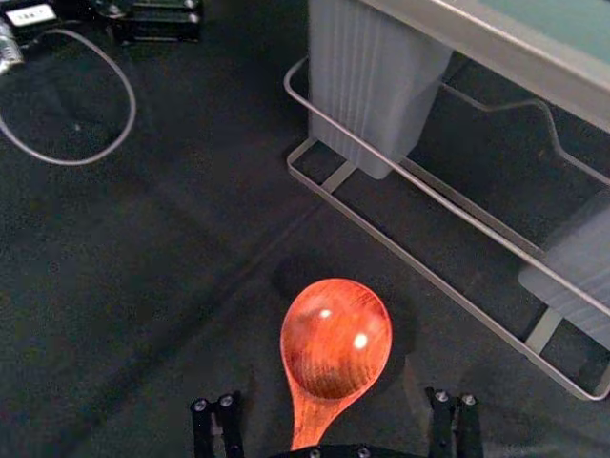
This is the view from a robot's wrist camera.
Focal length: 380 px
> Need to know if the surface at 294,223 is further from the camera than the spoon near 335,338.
Yes.
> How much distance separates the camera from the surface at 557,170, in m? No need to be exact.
0.28
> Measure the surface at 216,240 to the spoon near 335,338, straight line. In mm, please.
108
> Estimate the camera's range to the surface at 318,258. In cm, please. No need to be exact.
26
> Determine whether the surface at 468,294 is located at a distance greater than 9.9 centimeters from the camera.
Yes.
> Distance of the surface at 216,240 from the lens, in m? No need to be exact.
0.26
